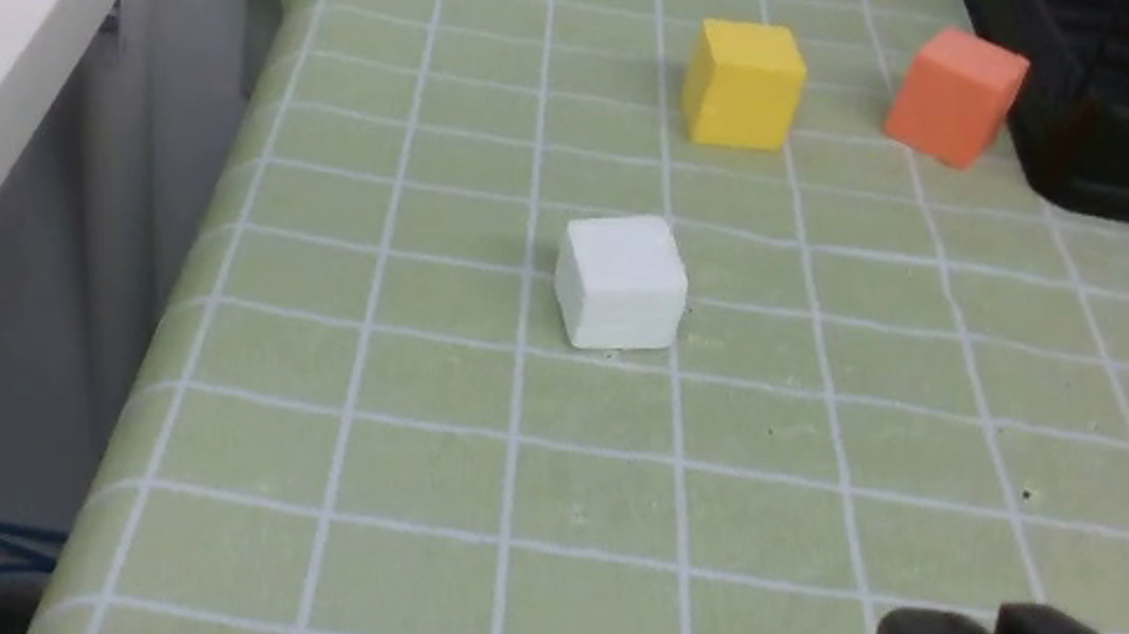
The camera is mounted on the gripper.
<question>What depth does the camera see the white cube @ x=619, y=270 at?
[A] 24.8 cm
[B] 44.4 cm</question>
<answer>B</answer>
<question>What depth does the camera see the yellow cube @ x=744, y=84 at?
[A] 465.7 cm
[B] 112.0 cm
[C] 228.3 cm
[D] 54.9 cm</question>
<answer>D</answer>
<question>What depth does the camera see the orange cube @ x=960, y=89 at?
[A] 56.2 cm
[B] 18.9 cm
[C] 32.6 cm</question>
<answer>A</answer>
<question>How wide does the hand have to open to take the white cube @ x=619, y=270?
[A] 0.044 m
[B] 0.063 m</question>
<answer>A</answer>
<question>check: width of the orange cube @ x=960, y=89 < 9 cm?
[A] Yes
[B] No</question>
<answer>A</answer>
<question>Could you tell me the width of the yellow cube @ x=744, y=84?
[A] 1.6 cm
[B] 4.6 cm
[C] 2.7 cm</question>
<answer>B</answer>
